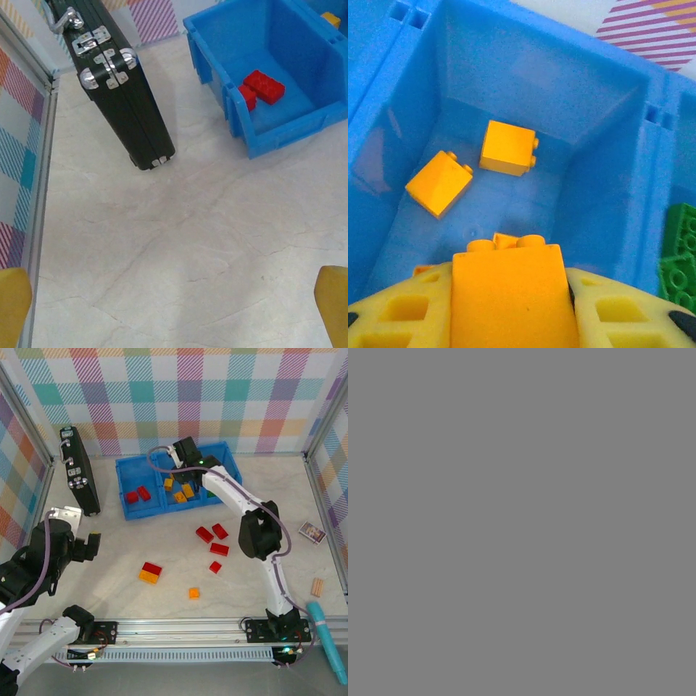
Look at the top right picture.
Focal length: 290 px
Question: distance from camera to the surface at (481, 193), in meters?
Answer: around 0.242 m

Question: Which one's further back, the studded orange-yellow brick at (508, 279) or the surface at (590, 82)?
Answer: the surface at (590, 82)

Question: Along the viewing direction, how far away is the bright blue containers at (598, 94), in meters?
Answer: around 0.197 m

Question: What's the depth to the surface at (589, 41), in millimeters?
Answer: around 170 mm

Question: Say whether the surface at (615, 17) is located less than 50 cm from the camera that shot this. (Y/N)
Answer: Y

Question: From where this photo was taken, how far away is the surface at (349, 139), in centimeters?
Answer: around 12.3 cm

